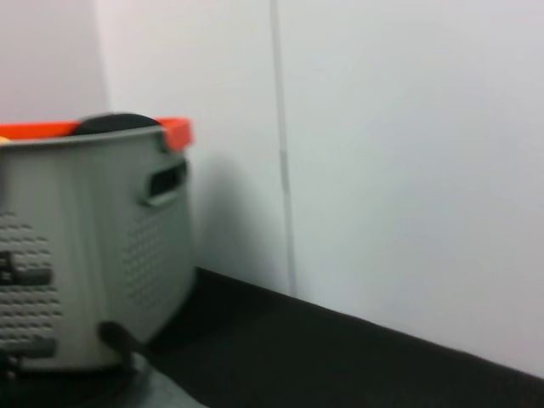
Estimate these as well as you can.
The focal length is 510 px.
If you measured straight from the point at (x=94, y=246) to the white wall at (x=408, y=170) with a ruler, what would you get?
26.6 centimeters.
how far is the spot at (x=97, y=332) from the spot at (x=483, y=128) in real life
34.4 centimeters.
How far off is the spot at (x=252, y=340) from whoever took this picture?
47.6 centimeters.
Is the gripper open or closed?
Can't tell from this view
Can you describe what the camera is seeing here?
A grey plastic basket with perforated sides stands on a black surface, holding something orange and something dark. Behind it are plain white panels with a vertical seam. Some dark, blurry parts show at the lower left edge of the view.
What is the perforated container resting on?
The grey basket is resting on a black surface.
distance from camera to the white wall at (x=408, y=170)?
44.5 centimeters.
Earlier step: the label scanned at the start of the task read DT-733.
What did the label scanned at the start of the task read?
The label read DT-733.
